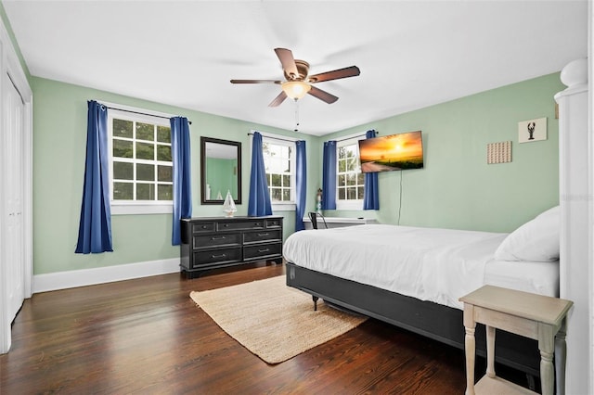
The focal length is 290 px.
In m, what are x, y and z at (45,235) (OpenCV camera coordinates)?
(-3.10, 0.46, 3.56)

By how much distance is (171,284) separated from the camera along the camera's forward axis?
12.6ft

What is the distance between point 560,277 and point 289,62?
7.82 feet

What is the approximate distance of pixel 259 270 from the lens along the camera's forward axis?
4.62 m

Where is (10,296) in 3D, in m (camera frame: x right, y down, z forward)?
(-2.54, 0.88, 2.57)

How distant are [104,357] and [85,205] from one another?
2.42 m

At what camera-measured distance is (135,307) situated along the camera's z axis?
299cm

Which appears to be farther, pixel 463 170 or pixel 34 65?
pixel 463 170

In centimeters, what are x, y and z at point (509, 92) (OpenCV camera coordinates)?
(270, -134, 369)

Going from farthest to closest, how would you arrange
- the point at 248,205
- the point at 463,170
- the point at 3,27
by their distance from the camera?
1. the point at 248,205
2. the point at 463,170
3. the point at 3,27

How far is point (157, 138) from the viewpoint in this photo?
4465 mm

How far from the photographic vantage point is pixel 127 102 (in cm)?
413

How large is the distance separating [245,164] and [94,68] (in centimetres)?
261

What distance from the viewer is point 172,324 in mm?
2572

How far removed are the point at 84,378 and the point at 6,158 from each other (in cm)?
170

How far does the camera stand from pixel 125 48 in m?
2.85

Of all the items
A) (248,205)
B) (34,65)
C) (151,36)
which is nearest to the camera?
(151,36)

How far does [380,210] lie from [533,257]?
3.70m

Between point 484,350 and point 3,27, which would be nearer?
point 484,350

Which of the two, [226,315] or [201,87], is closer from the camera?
[226,315]

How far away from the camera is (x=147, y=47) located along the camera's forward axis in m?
2.83

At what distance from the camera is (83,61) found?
10.2 feet

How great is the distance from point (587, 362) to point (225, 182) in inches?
185
